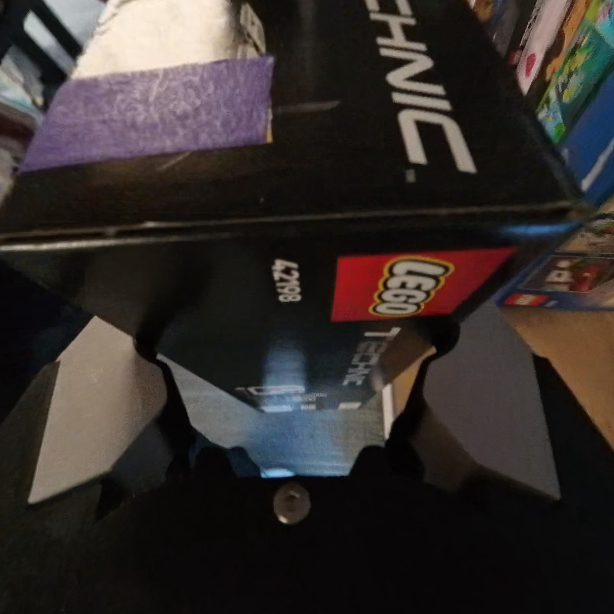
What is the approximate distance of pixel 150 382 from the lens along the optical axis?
0.08 m

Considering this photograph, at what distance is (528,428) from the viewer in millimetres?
69

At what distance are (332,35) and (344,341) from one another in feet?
0.23

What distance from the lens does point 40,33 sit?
1538 millimetres

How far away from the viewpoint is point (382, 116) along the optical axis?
0.166ft

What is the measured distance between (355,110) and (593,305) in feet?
1.15

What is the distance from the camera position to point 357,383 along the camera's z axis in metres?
0.14

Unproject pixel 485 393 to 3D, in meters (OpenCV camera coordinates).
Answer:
(0.040, 0.019, 0.075)

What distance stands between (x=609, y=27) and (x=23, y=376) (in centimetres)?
54.2

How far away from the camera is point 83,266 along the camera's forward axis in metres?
0.05

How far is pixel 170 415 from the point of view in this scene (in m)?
0.07

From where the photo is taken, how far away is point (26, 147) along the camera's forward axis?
233 millimetres

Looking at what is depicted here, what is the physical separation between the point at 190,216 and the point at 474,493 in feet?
0.23

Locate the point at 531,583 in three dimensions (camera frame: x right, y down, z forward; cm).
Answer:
(3.0, 3.6, 4.6)

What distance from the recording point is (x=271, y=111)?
0.05 metres

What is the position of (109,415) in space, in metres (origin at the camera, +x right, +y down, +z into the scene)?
(-0.043, 0.023, 0.069)

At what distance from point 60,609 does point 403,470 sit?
17.8 cm

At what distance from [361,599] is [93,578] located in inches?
1.41
